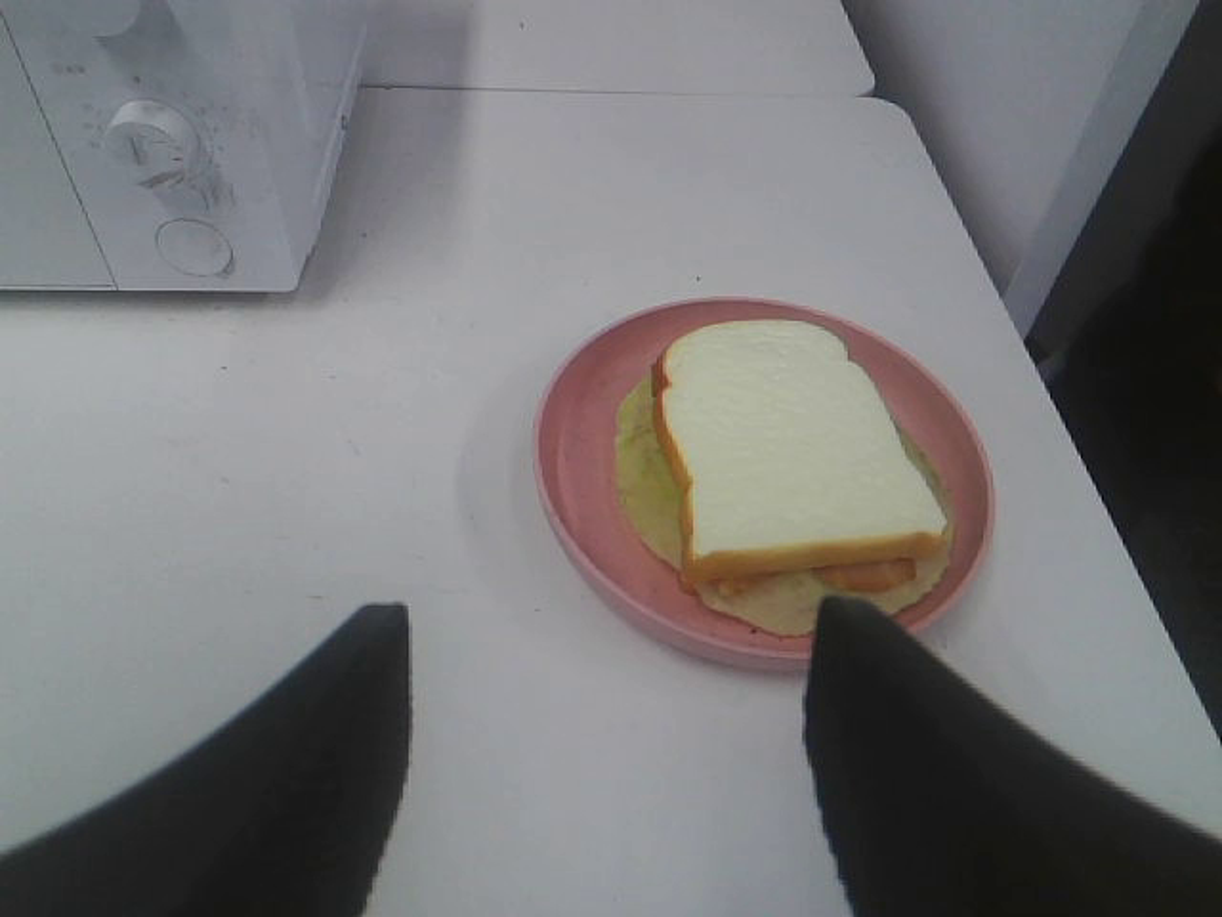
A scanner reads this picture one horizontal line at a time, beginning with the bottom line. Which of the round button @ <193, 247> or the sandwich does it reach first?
The sandwich.
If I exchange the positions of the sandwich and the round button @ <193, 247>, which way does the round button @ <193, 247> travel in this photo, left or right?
Right.
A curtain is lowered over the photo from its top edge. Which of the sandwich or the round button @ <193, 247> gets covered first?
The round button.
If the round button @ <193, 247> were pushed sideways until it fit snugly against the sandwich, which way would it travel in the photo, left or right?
Right.
